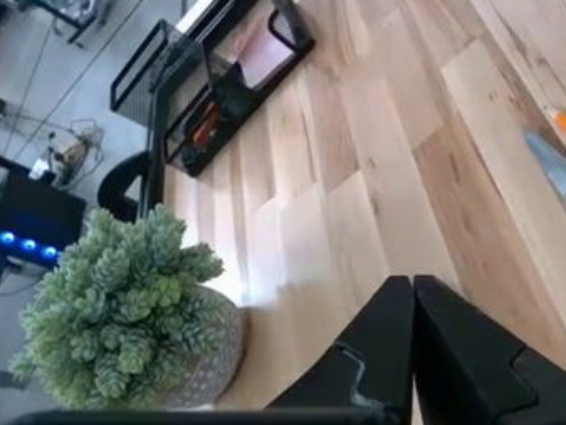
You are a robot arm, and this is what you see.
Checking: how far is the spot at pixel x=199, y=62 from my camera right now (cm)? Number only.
73.2
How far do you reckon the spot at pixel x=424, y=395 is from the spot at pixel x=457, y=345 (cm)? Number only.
2.1
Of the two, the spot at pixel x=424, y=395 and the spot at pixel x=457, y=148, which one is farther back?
spot at pixel x=457, y=148
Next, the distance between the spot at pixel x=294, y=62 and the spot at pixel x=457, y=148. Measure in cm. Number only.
25.6
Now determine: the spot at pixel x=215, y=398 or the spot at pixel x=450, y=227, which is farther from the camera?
spot at pixel x=215, y=398
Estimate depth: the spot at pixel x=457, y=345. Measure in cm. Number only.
7.2
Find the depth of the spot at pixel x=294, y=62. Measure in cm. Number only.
55.0
